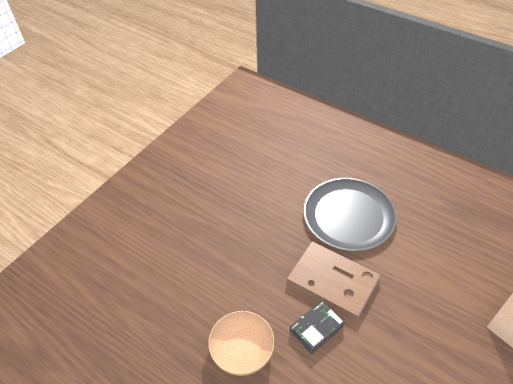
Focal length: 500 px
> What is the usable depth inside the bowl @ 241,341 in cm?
3
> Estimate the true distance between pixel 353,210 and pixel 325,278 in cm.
17
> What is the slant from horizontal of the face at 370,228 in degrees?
0
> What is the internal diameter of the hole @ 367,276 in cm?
2
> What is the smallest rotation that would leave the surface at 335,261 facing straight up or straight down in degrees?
0
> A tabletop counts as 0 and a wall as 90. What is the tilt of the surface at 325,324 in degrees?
0
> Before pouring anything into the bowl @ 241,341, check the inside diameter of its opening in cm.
10
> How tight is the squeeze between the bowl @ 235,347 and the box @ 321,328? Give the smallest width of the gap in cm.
3
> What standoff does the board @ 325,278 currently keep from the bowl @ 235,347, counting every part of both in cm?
9
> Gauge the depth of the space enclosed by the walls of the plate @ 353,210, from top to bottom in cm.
1
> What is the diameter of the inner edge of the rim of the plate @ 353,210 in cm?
17
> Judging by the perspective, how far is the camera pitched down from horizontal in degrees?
50
